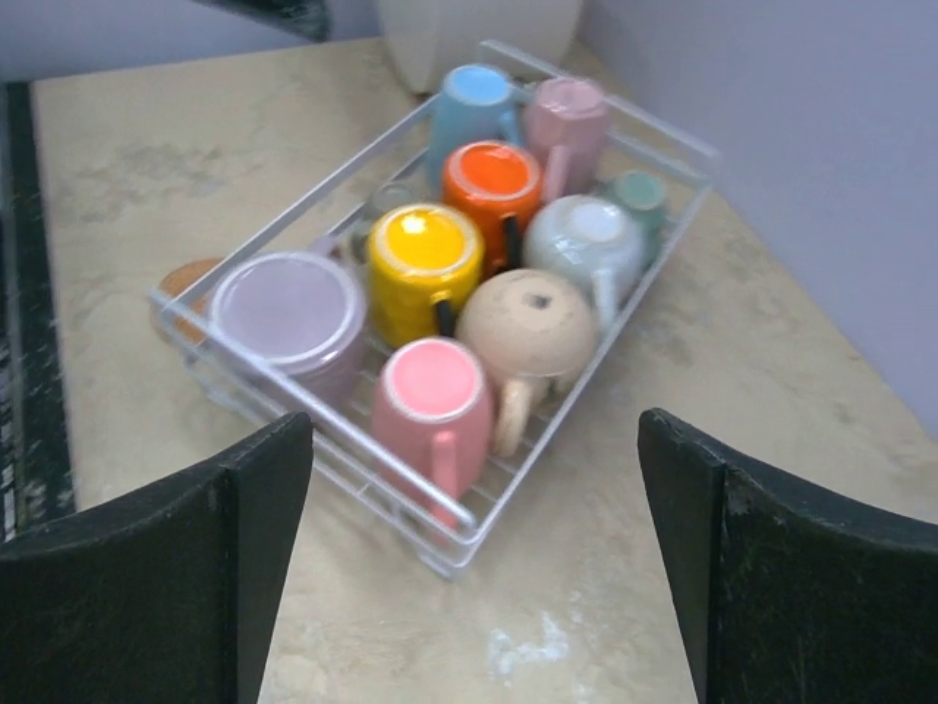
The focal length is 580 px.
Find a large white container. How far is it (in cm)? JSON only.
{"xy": [431, 35], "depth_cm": 58.3}
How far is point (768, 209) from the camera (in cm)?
63.9
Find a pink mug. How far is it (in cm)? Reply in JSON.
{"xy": [431, 411], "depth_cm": 32.5}
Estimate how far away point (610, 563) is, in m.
0.44
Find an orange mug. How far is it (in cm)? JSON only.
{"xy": [490, 176], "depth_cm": 46.4}
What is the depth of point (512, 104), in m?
0.50
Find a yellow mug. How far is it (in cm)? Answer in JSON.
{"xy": [425, 245], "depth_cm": 41.7}
